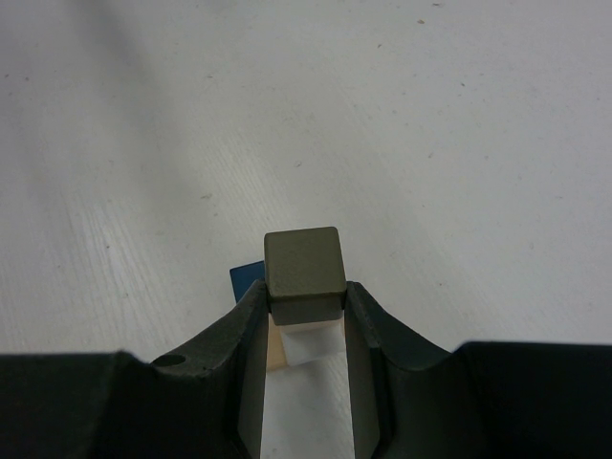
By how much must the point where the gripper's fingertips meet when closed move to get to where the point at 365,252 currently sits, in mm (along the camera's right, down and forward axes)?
(34, -7, 86)

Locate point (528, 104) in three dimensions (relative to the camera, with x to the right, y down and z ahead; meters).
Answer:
(0.164, -0.100, 0.285)

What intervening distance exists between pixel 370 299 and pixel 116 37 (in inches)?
11.84

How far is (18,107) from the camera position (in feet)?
0.862

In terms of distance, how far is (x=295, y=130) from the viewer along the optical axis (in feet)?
0.873

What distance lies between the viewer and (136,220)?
23.6cm

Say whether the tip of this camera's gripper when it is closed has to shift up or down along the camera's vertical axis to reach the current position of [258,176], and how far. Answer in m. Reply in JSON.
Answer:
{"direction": "up", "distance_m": 0.057}

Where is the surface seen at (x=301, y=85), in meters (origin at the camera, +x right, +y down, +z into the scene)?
(-0.009, -0.112, 0.281)

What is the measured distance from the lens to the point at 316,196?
0.815ft

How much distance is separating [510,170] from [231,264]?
0.660 ft

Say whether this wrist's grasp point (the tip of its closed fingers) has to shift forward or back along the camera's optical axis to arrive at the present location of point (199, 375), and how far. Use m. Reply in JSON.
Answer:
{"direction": "back", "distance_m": 0.107}

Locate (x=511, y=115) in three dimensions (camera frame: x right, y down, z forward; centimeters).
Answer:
(14.9, -9.1, 28.1)

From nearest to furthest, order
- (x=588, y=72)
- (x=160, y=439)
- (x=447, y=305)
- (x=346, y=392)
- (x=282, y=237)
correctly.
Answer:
1. (x=160, y=439)
2. (x=346, y=392)
3. (x=282, y=237)
4. (x=447, y=305)
5. (x=588, y=72)

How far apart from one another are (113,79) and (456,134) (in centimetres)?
25.5

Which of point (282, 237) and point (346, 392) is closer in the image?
point (346, 392)

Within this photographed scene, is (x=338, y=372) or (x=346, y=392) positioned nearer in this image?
(x=346, y=392)

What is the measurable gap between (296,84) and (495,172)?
0.157m

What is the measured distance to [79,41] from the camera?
0.288 metres

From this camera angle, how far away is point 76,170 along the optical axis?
9.71 inches

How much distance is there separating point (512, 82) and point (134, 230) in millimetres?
298

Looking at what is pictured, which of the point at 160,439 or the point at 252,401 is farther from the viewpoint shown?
the point at 252,401

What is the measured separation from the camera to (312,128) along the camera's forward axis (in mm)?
268

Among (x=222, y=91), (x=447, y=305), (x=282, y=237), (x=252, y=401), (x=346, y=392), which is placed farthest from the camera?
(x=222, y=91)

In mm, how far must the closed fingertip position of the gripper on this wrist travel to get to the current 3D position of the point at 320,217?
98

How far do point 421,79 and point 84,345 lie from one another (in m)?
0.290

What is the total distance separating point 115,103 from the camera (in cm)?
26.8

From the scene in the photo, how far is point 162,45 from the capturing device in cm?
29.0
